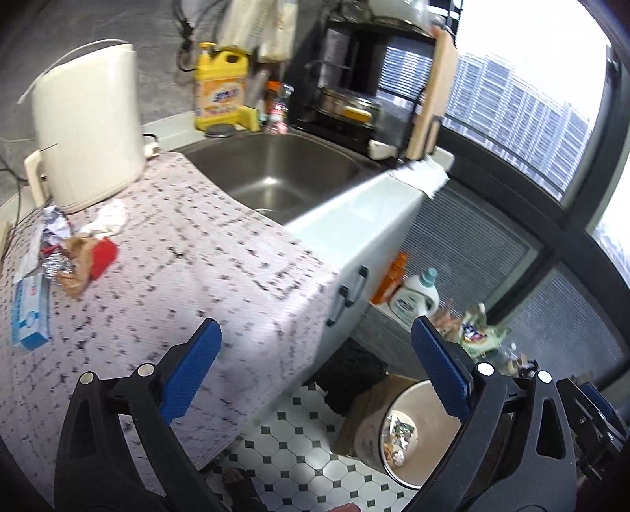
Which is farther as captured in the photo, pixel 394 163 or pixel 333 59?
pixel 333 59

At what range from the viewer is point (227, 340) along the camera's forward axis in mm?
189

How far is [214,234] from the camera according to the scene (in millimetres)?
270

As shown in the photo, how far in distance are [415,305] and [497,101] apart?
0.74 metres

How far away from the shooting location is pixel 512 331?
666 mm

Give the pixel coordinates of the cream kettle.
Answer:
(87, 134)

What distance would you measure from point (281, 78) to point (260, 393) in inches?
30.48

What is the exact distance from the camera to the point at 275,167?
2.027 feet

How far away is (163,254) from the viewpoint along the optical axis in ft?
0.79

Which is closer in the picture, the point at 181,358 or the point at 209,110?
the point at 181,358

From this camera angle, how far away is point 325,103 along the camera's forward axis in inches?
20.75

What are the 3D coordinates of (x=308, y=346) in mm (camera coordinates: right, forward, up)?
(-9, 346, -141)

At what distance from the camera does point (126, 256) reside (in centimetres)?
23.0

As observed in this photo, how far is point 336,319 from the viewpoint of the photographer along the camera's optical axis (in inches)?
17.53

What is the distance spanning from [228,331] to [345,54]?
80.1cm

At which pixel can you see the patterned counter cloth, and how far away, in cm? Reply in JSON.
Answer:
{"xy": [221, 275], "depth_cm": 23.4}

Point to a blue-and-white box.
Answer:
(32, 311)

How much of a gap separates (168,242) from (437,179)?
0.58m

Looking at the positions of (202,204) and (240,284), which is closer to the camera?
(240,284)

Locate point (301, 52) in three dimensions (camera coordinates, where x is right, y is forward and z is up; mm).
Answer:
(-39, 518, 567)
